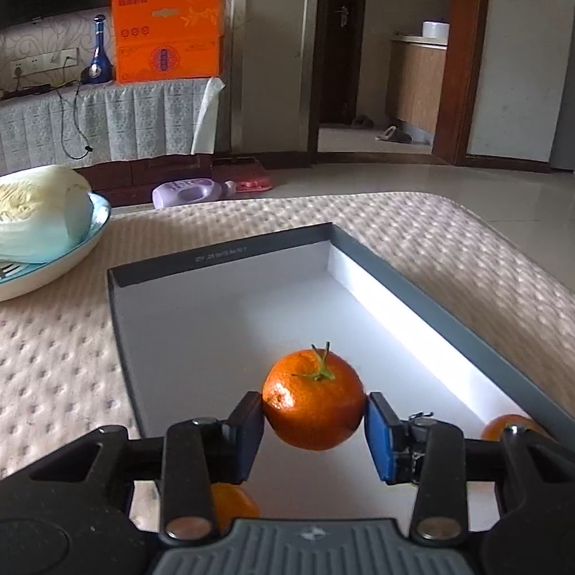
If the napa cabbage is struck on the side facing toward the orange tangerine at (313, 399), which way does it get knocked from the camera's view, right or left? left
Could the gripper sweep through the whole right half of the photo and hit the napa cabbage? no
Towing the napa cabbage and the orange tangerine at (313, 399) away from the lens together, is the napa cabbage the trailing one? no
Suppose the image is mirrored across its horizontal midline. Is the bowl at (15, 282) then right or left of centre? left
